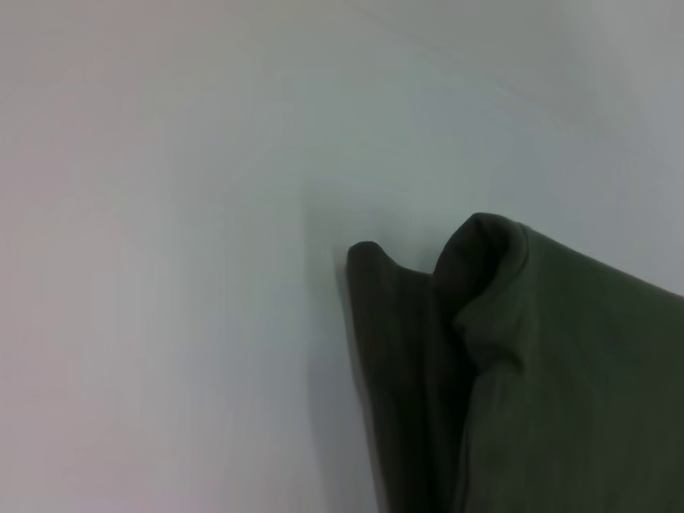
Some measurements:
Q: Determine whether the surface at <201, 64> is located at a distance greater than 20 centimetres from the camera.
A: Yes
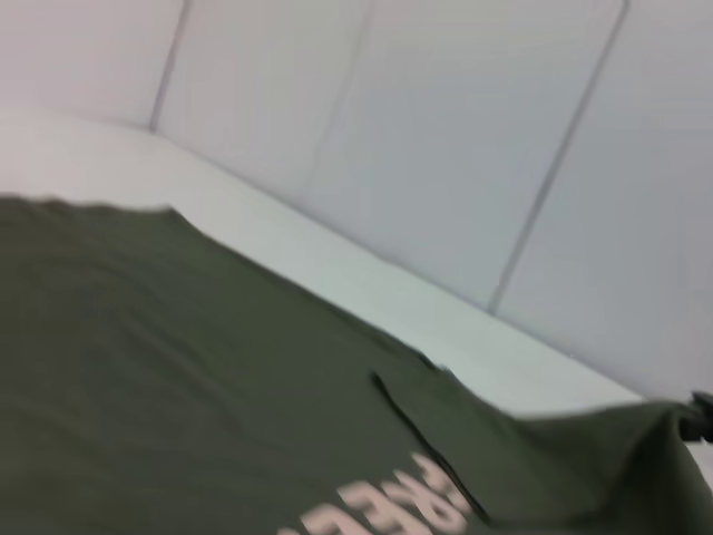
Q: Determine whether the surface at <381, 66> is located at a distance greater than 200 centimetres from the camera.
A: No
